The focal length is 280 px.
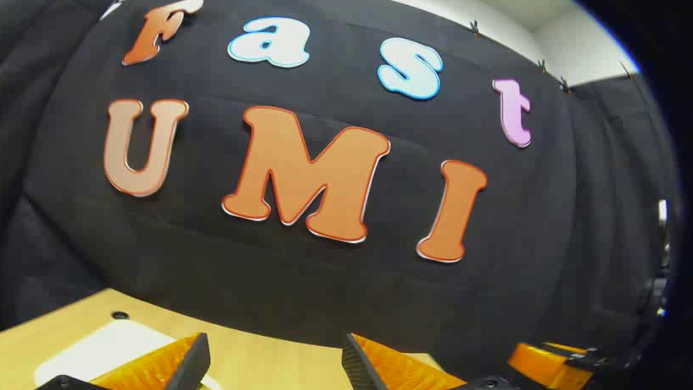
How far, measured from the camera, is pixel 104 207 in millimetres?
632

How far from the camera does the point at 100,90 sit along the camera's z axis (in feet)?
1.996

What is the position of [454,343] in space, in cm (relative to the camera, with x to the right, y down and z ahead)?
(46.3, 61.2, 84.3)

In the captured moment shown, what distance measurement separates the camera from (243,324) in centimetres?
72.0

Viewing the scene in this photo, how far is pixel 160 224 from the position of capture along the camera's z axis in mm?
668

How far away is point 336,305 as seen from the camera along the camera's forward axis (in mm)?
760

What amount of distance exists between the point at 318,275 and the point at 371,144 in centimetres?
44.6

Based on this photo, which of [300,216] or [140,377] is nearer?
[140,377]

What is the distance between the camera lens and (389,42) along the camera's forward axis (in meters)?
0.749

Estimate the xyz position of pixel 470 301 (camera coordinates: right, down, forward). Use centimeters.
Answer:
(48.0, 41.2, 84.6)

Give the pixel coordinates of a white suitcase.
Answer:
(98, 349)

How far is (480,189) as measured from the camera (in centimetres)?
81.4

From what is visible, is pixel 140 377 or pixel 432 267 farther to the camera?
pixel 432 267

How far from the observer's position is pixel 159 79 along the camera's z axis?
0.647m

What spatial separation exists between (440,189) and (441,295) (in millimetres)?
391

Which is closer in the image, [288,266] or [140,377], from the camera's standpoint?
[140,377]

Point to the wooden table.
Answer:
(278, 372)

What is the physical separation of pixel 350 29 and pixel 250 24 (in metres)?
0.325

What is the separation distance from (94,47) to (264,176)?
41.57 inches
